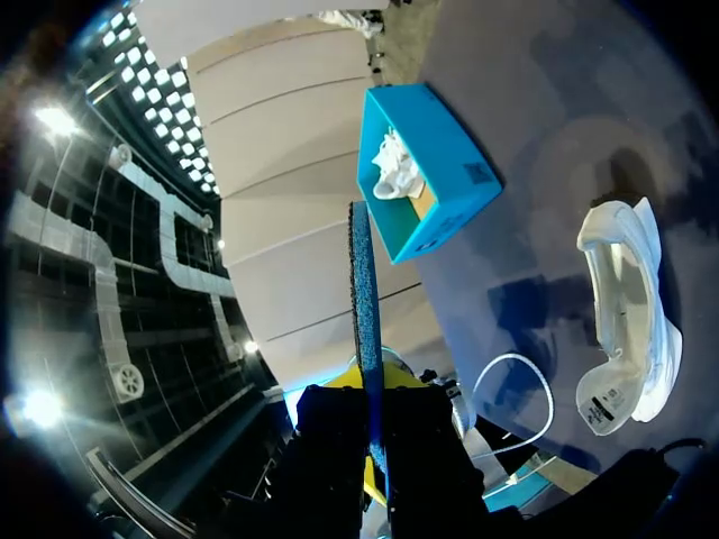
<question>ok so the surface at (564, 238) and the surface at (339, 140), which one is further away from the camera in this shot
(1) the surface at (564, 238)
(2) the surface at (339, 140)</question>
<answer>(2)</answer>
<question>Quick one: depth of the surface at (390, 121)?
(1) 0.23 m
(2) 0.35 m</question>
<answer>(2)</answer>
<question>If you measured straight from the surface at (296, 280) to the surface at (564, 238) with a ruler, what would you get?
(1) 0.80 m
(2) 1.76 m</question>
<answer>(2)</answer>
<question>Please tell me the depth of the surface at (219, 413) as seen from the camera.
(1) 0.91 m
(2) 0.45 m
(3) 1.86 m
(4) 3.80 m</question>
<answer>(4)</answer>
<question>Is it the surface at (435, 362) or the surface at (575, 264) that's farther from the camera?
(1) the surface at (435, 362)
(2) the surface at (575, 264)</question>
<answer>(1)</answer>
